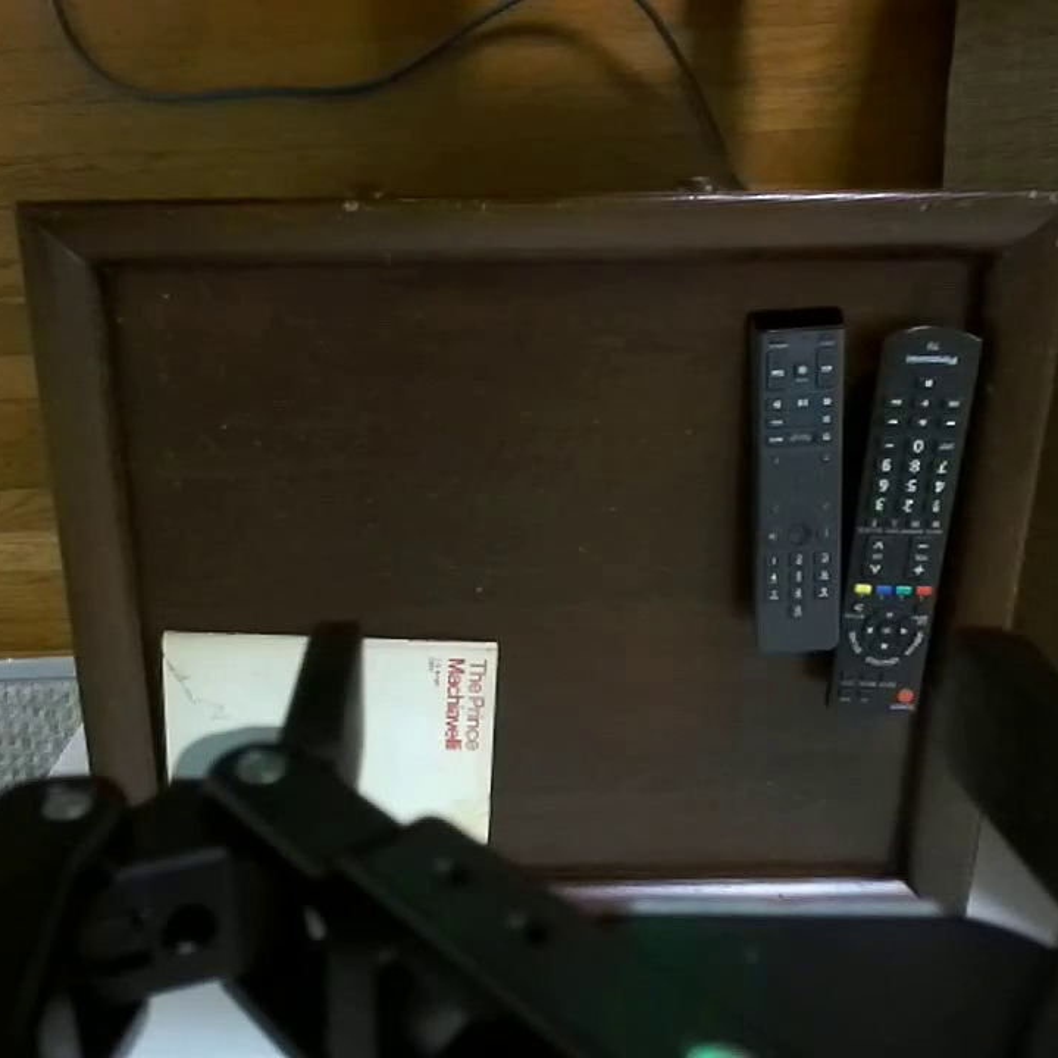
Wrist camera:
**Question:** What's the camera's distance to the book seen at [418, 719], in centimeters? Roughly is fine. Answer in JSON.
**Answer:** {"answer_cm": 62}

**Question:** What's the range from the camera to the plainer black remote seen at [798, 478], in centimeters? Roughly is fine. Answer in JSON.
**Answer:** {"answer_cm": 56}

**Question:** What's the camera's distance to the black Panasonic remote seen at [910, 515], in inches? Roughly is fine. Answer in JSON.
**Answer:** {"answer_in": 22}

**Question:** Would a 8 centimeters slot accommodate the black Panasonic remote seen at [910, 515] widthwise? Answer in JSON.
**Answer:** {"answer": true}

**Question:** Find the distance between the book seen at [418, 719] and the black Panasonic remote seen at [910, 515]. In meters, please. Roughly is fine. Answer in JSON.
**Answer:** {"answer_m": 0.29}

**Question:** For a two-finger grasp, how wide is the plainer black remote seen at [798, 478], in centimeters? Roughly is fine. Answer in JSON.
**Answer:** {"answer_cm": 5}

